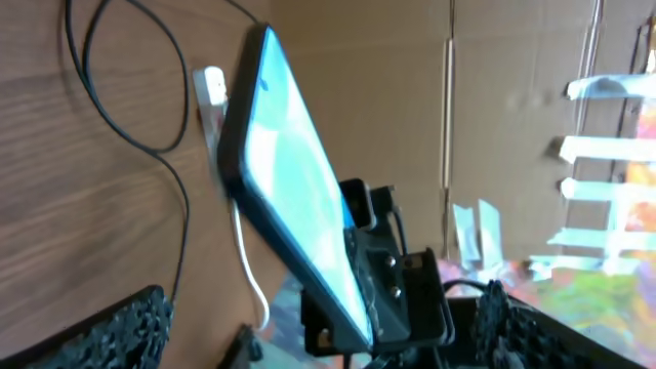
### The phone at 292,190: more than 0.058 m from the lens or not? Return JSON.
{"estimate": true}

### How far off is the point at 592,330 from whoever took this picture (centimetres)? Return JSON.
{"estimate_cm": 97.2}

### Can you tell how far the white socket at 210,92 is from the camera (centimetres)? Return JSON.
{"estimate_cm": 52.5}

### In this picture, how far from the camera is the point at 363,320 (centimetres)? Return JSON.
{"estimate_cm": 16.8}

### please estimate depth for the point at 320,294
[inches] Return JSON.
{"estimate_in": 4.9}

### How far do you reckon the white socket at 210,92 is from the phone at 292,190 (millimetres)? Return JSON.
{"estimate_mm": 481}

